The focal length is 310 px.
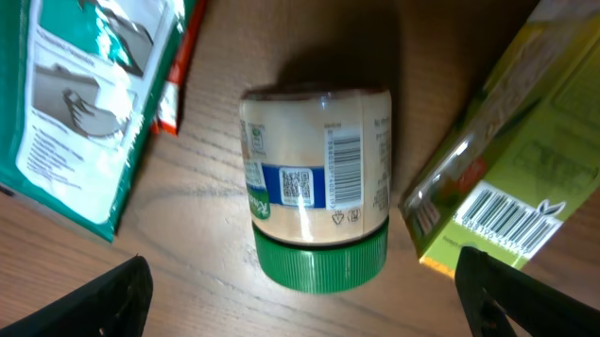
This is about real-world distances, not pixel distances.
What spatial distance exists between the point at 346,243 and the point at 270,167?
4.2 cm

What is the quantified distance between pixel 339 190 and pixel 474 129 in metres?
0.075

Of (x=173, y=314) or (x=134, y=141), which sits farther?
(x=173, y=314)

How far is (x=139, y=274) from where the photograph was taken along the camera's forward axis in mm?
90

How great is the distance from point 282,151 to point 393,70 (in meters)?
0.085

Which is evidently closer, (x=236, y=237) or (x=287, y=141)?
(x=287, y=141)

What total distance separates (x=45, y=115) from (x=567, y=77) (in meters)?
0.237

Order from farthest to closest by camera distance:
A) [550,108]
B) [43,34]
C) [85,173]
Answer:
[85,173] → [43,34] → [550,108]

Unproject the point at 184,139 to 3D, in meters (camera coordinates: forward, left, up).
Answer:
(0.185, 0.070, 0.018)

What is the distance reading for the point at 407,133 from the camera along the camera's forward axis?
0.168 m

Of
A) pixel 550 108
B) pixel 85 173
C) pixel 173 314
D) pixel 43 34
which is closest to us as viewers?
pixel 550 108

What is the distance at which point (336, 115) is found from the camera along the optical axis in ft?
0.342

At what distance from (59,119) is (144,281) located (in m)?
0.126

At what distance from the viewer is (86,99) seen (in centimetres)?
15.6

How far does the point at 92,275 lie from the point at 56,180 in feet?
0.287

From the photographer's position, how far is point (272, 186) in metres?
0.117

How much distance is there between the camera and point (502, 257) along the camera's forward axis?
0.125 metres

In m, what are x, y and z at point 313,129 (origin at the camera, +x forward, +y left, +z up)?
(0.107, -0.005, 0.013)

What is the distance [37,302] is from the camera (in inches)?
9.70

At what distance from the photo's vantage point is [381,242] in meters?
0.130

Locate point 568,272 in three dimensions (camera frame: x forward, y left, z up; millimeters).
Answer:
(183, -160, -62)

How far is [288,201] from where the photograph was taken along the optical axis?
0.382 feet

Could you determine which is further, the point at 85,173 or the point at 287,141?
the point at 85,173
